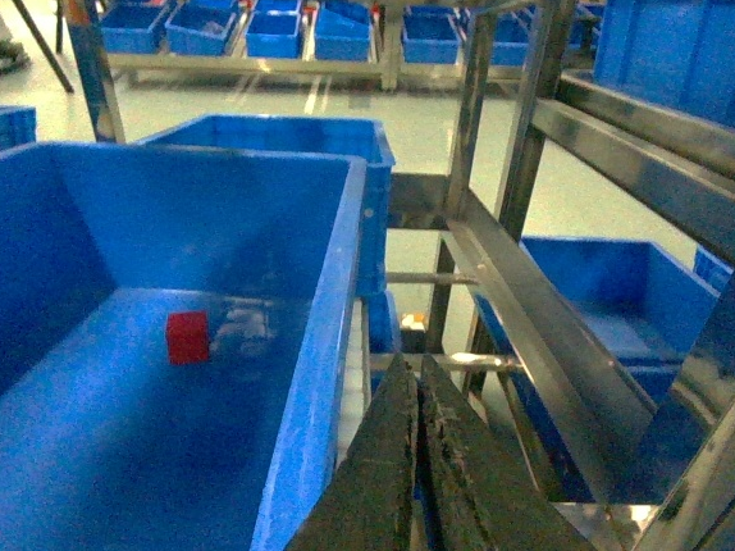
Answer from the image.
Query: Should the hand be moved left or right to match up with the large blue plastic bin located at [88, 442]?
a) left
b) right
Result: a)
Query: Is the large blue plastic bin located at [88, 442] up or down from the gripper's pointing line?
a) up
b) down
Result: b)
